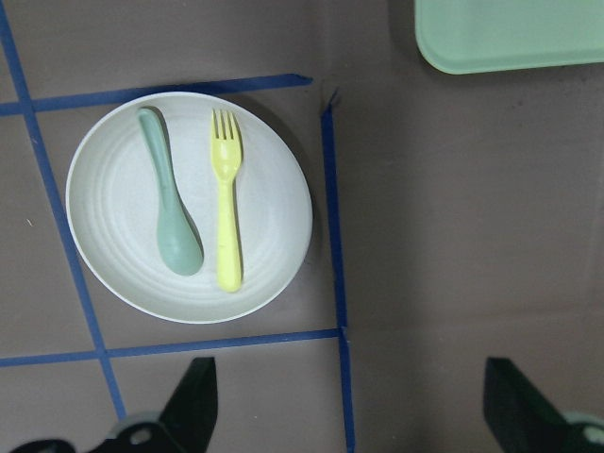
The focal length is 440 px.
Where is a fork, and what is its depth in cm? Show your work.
Position in the image: (227, 209)
Opposite edges: (226, 110), (226, 292)
Span in the image = 292 − 110 = 182 px
Real span ≈ 16.3 cm
Distance = focal length × real span ÷ span in the image = 440 × 16.3 ÷ 182 = 39.4 cm
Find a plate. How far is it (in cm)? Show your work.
Position in the image: (114, 209)
Opposite edges: (66, 207), (311, 207)
Span in the image = 311 − 66 = 245 px
Real span ≈ 20.4 cm
Distance = focal length × real span ÷ span in the image = 440 × 20.4 ÷ 245 = 36.6 cm
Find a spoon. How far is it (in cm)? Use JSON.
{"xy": [168, 202], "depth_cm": 37.9}
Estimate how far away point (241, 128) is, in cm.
36.1
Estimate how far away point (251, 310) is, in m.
0.402
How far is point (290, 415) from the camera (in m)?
0.482
